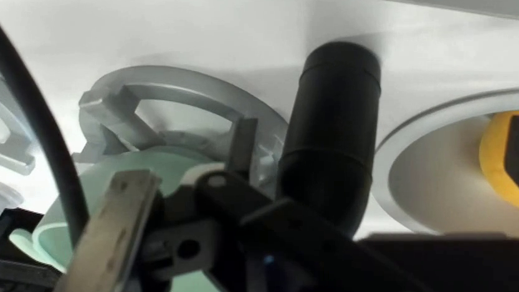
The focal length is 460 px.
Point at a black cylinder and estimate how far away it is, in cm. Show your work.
Location: (330, 140)
Edge pixels: (289, 125), (374, 145)
Size in the image = sqrt((374 - 289)**2 + (145 - 125)**2) = 87 px
Real size ~ 3.2 cm
Depth = focal length * real size / size in the image = 460 * 3.2 / 87 = 16.9 cm
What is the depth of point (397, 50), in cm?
18.8
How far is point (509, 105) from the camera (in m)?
0.197
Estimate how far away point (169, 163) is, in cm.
21.9
